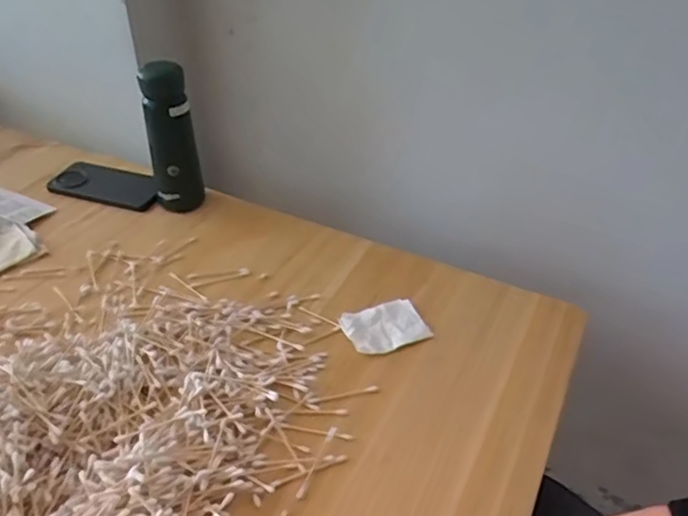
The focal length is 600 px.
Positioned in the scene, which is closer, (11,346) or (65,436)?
(65,436)

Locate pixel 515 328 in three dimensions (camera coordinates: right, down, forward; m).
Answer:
(0.178, 0.073, 0.618)

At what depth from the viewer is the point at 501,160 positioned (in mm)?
632

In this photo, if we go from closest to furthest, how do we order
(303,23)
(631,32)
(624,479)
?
(631,32), (303,23), (624,479)

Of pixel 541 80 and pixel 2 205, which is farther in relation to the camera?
pixel 2 205

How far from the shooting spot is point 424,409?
1.850 feet

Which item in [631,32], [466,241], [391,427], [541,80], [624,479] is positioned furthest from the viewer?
[624,479]

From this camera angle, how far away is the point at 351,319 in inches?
25.24

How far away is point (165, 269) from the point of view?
27.96 inches

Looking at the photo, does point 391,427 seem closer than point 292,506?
No

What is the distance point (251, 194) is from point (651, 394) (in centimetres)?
61.9

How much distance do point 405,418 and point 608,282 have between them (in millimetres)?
314

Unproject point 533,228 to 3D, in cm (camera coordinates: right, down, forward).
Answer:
(22.1, -3.4, 69.5)

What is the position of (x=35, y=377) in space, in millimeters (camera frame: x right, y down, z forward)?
(-279, 108, 541)

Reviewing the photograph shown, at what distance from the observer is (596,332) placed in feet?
2.492

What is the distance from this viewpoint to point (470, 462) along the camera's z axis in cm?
53.0

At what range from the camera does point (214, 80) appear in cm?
85.3

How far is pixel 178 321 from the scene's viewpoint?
24.67 inches

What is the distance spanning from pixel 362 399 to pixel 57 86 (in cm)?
74.4

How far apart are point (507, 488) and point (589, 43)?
362 millimetres

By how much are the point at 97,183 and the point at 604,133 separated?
2.122 feet

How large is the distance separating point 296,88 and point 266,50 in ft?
0.202

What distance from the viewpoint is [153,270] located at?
70.4 centimetres
